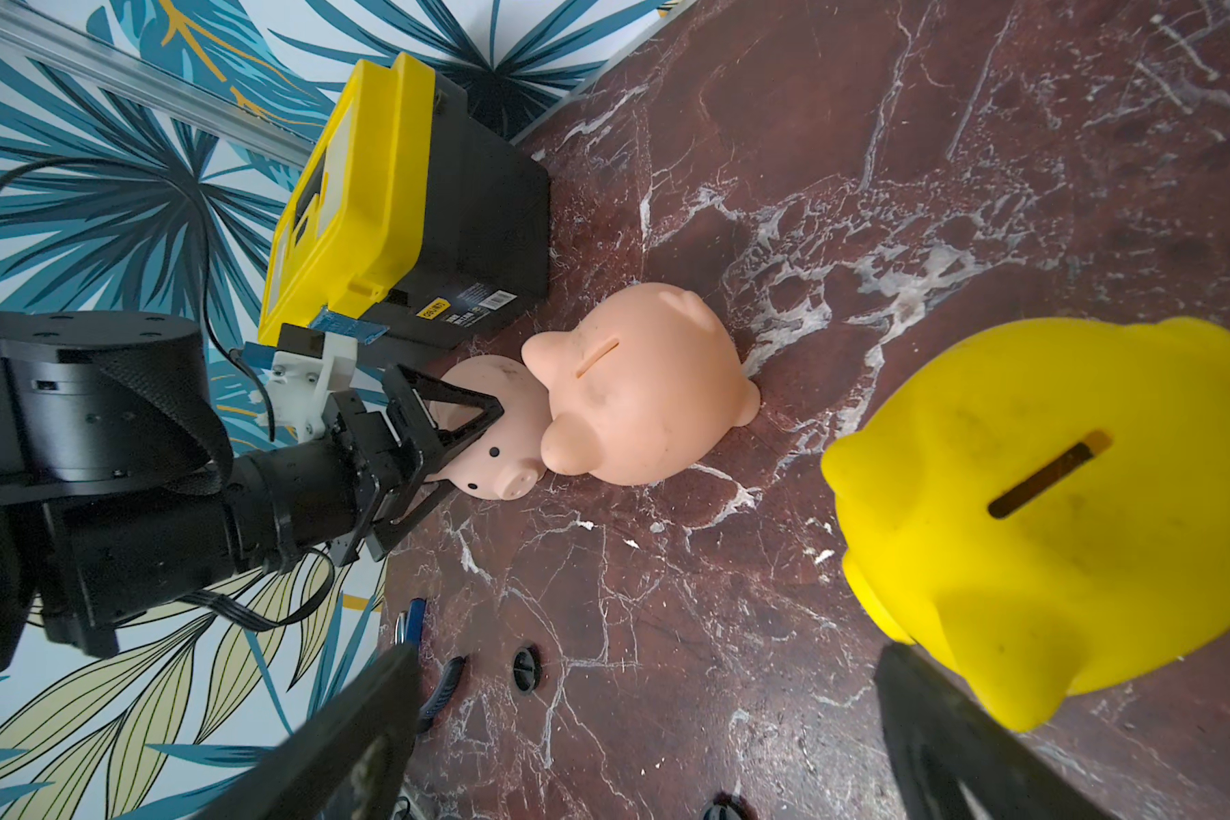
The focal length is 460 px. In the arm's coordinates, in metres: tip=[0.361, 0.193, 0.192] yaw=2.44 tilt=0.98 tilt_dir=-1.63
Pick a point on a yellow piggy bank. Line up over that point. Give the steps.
Yellow piggy bank: at (1065, 497)
Where the gripper would land: (892, 593)
Error right in the picture ≈ 0.070 m
Error up in the picture ≈ 0.033 m
Picture right, in the arm's axes = (cos(yaw), sin(yaw)) = (cos(2.44), sin(2.44)) = (-0.764, 0.645)
Picture up, in the arm's axes = (-sin(yaw), cos(yaw)) = (-0.645, -0.764)
Move = error right × picture right + error up × picture up = 0.070 × (-0.764, 0.645) + 0.033 × (-0.645, -0.764) = (-0.075, 0.020) m
Target = tip + move = (0.361, 0.193) + (-0.075, 0.020) = (0.286, 0.213) m
Distance to move = √((-0.075)² + 0.020²) = 0.078 m
Already lined up (within 0.02 m)? 0.078 ≥ 0.02, so no
